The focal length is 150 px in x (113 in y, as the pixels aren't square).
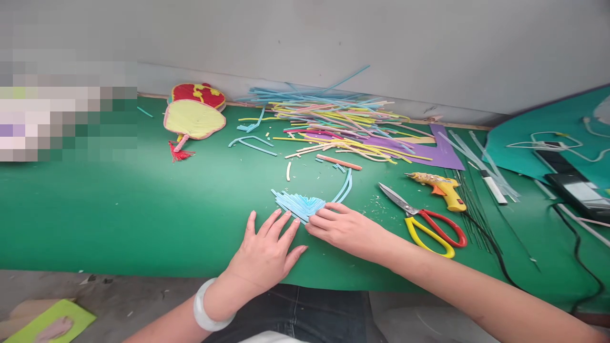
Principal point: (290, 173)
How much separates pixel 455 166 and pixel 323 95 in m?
0.469

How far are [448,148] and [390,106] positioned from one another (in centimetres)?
25.4

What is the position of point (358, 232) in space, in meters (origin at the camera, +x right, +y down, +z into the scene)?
(0.099, 0.115, 0.218)

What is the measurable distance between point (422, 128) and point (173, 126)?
76.0cm

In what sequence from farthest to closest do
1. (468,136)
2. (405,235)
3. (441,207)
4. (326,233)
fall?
1. (468,136)
2. (441,207)
3. (405,235)
4. (326,233)

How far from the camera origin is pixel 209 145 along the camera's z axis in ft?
1.319

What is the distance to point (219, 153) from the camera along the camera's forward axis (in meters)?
0.388

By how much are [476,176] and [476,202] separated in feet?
0.377

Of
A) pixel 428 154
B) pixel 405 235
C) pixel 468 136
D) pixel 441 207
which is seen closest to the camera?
pixel 405 235

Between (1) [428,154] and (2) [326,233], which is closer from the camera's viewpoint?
(2) [326,233]

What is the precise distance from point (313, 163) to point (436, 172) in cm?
33.6

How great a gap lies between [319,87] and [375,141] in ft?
0.906

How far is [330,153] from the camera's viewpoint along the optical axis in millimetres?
407

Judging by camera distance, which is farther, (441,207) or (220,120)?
(220,120)

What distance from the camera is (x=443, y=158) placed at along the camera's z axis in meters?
0.430

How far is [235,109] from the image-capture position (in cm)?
49.2

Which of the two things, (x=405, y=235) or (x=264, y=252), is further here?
(x=405, y=235)

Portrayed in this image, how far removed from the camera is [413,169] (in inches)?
15.91

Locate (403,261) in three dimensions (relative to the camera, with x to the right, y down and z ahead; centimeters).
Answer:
(14.7, 15.3, 19.4)

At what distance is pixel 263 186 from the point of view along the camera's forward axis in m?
0.338

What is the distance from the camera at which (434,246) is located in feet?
0.954

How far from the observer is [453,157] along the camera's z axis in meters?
0.438

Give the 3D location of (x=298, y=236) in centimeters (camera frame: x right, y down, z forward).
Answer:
(1.4, 15.6, 28.1)
